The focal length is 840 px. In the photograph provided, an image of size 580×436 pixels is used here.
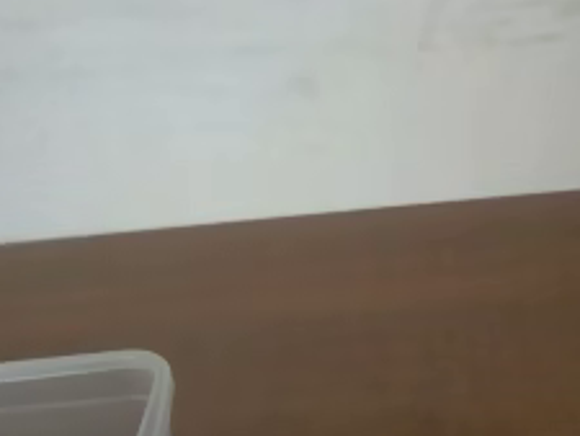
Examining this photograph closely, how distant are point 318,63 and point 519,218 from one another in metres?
0.177

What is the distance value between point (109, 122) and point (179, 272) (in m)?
0.127

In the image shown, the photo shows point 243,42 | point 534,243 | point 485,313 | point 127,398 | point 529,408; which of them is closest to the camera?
point 127,398

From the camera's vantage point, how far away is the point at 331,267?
55.7 cm

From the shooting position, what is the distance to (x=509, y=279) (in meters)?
0.498

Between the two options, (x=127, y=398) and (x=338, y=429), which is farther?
(x=338, y=429)

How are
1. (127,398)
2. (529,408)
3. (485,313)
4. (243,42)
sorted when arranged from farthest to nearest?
(243,42) > (485,313) > (529,408) > (127,398)

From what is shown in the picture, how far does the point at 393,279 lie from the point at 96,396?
0.265 m

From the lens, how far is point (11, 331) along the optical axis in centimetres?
54.6

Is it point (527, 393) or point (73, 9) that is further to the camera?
point (73, 9)

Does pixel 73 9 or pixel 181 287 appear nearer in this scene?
pixel 181 287

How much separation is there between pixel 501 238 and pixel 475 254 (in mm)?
27

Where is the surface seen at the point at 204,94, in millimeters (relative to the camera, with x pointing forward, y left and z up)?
(616, 57, 86)

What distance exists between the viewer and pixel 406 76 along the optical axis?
0.593 meters

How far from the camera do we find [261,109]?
2.021 ft

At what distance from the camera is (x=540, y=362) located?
16.36 inches

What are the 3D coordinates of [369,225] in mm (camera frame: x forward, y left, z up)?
(604, -59, -6)

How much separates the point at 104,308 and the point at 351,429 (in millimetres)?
221

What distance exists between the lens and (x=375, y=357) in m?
0.448

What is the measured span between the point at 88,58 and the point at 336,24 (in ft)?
0.571

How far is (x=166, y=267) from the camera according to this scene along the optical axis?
0.598 m

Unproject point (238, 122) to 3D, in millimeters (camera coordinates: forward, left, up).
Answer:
(622, 34, 68)

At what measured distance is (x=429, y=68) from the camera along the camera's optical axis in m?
0.588
